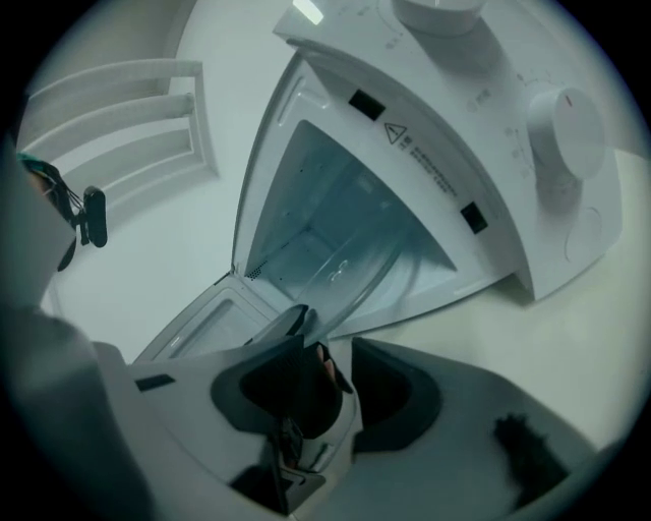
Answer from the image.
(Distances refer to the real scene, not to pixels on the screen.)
The distance of the point at x=184, y=266 from the point at x=256, y=142 is about 21.2 in.
The point at x=247, y=178 sits 5.2 in from the camera.
Seen from the camera, the point at x=256, y=142 lies at a depth of 4.1 in.
Between the point at x=284, y=302 and the point at x=290, y=267, the distance is 3.6 in.
From the viewpoint of this photo, the point at x=265, y=258 is 12.1 in away.
